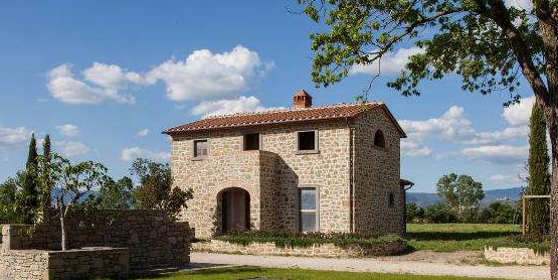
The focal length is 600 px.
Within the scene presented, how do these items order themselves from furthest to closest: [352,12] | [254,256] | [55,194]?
[254,256] → [55,194] → [352,12]

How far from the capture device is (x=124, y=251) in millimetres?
14073

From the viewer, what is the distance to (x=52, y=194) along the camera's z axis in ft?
49.9

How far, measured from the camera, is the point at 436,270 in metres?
15.0

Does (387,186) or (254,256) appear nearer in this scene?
(254,256)

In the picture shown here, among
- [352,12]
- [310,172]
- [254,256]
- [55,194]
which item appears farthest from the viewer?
[310,172]

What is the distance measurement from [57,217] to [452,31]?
10.4 metres

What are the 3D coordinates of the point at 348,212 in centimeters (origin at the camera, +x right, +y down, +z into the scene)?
(267, 277, 2290)

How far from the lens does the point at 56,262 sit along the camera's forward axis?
12.9 m

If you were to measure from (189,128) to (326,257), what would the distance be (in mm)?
10507

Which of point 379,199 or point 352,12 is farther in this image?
point 379,199

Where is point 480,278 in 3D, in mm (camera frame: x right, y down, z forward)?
(4371, 3005, 12895)

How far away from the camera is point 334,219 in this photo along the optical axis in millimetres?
23205

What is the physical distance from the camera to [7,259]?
45.7 ft

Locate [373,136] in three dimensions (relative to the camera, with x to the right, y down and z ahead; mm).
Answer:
(3968, -147, 24965)

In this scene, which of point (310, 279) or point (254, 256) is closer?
point (310, 279)

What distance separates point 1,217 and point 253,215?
29.9m

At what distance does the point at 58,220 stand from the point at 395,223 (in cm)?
1585

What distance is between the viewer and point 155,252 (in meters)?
16.5

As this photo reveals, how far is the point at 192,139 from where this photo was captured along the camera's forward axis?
27.2 m

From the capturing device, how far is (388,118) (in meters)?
26.7

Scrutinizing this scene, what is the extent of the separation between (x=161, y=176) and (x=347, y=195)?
900cm

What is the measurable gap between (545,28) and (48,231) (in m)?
12.1
